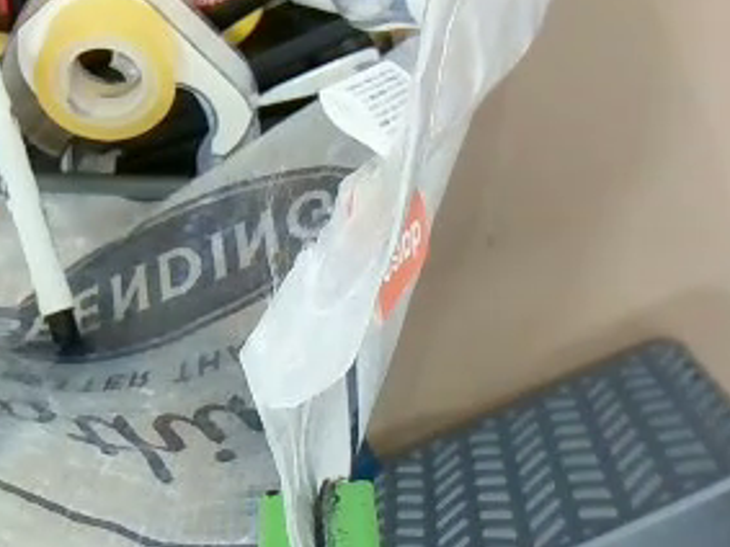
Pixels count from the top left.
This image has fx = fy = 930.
Determine the distance from the surface at (x=81, y=303) to the surface at (x=156, y=248). Round it. Write numbers in words.
Three centimetres.

Where along the depth axis is the surface at (x=171, y=148), counting from the camera? Round it. Write numbers in words.
Thirty-three centimetres.

Would the surface at (x=181, y=187) be more than 10 centimetres from the camera in this shot? Answer yes or no.
Yes.

How distant is the surface at (x=171, y=148) from the surface at (x=679, y=27)? Round it. Write numbers in words.
Twenty-one centimetres.

